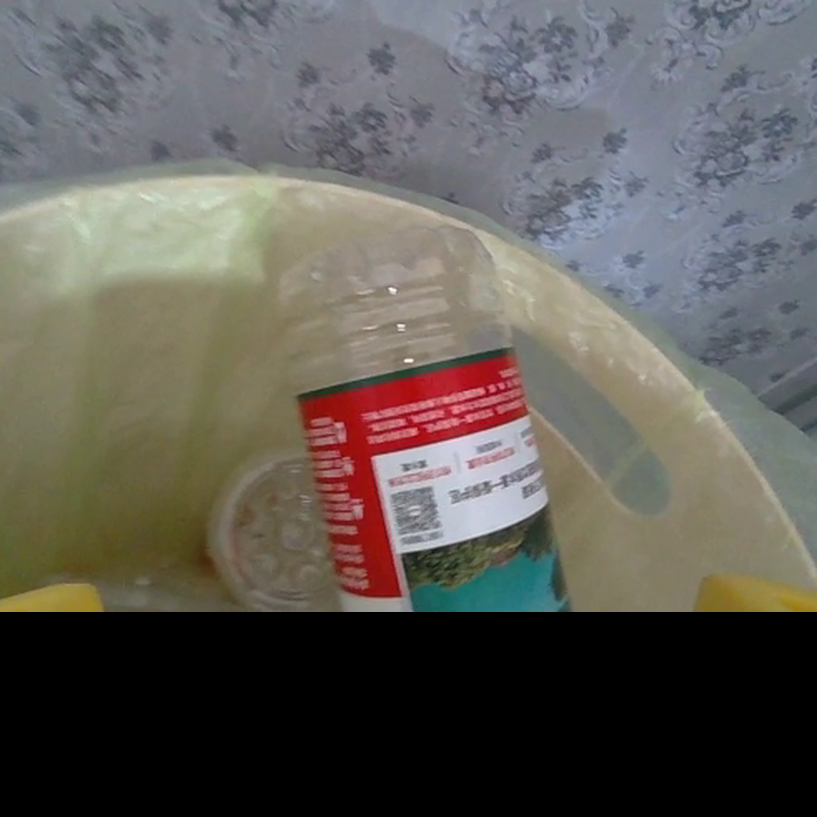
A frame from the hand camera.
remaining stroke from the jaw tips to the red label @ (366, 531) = 58 millimetres
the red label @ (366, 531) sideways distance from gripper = 7 millimetres left
